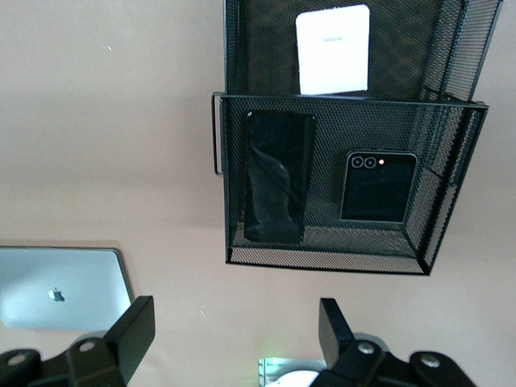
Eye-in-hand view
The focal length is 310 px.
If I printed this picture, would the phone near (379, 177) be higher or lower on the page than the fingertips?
Higher.
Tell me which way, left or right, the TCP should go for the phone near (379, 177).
Right.
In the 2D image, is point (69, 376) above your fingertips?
No.
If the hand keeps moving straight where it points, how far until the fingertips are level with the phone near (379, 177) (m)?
0.178m.
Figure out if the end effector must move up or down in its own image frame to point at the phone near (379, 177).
Up.
